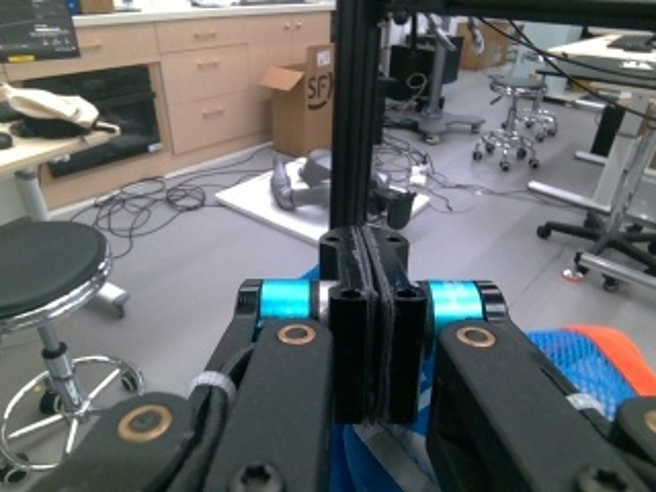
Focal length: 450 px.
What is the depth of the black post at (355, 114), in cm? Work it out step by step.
Real size ~ 10.2 cm
Opposite edges: (332, 114), (375, 115)
Size in pixels = sqrt((375 - 332)**2 + (115 - 114)**2) = 43 px
Depth = focal length * real size / size in pixels = 450 * 10.2 / 43 = 106.7 cm
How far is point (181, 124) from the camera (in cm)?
251.7
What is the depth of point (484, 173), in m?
2.64
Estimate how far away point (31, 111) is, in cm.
112.6
